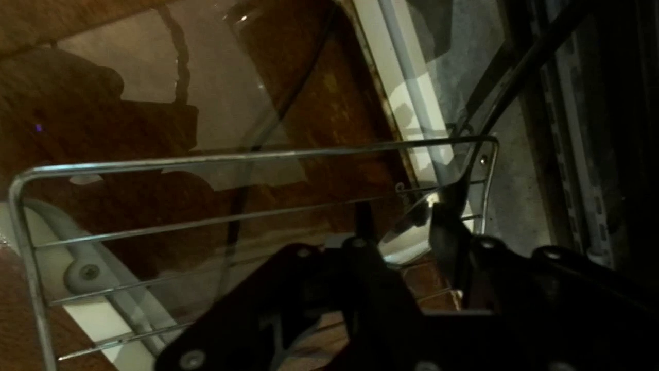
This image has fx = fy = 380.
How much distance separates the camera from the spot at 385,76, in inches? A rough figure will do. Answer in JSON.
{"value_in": 8}

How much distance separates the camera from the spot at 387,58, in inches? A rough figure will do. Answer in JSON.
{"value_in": 8}

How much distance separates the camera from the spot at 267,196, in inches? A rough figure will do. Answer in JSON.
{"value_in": 8}

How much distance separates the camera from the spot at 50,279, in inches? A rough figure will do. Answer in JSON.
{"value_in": 5}

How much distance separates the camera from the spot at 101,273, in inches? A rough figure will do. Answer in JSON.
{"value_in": 6}

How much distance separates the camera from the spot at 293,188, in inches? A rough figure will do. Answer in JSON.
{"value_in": 8}

